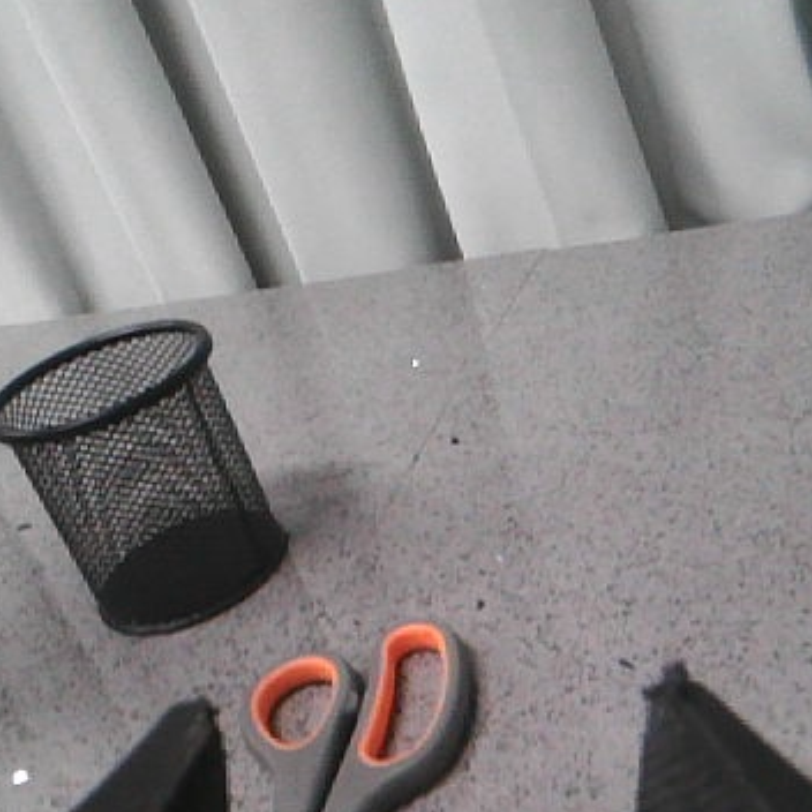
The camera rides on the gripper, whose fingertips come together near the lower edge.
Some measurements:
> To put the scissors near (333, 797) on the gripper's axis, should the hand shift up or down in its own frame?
Down
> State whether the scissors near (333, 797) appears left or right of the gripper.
Left
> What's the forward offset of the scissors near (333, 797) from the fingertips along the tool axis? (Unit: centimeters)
17.9 centimeters
